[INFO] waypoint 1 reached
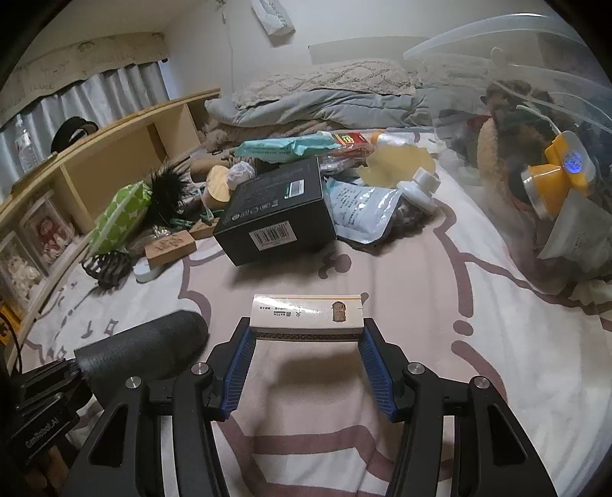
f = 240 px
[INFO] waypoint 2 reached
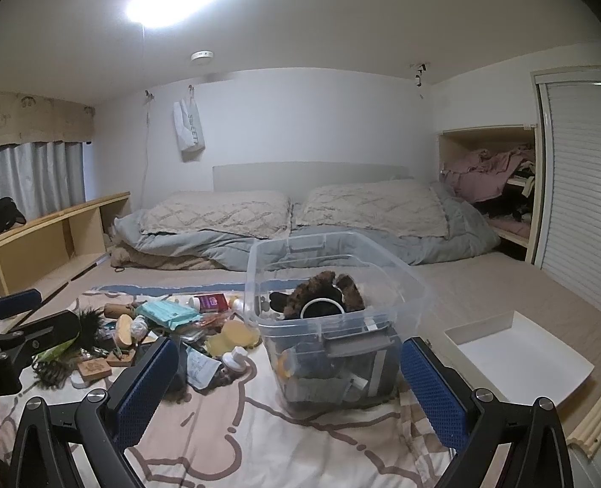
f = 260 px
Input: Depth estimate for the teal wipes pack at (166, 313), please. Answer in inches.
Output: 20.4 in
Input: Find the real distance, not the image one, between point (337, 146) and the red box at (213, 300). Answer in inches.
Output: 44.2 in
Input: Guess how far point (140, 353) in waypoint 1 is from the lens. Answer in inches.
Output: 4.6 in
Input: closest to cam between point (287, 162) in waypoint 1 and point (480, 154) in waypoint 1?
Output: point (480, 154) in waypoint 1
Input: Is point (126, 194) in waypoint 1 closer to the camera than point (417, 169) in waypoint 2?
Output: yes
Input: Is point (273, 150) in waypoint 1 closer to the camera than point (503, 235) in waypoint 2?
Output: yes
